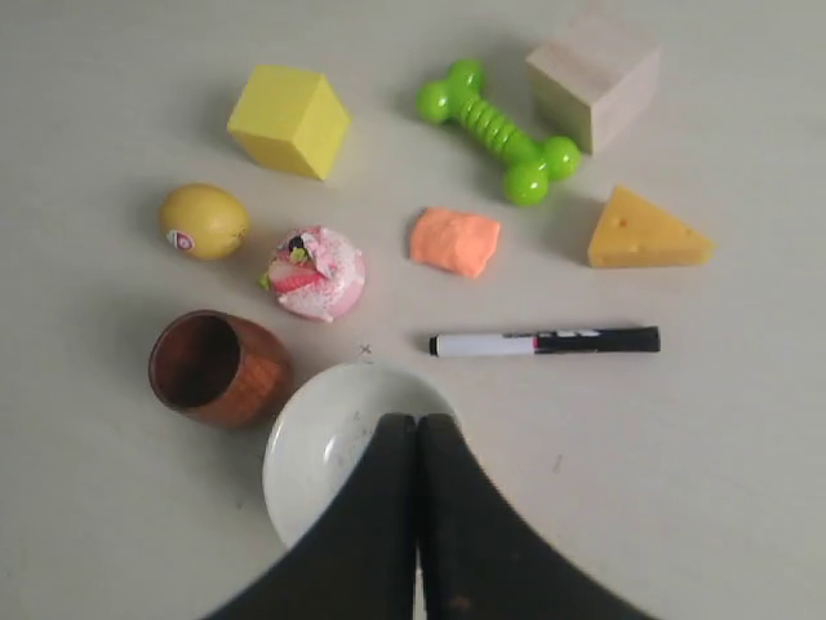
(1) After going 10 centimetres forward, am I still short of the green toy? (yes/no)
Solution: yes
(2) Please report the left/right offset of the green toy from the gripper. [cm] Answer in a sentence.
Solution: The arm's lateral step to align the jaws with the green toy is 8.8 centimetres right.
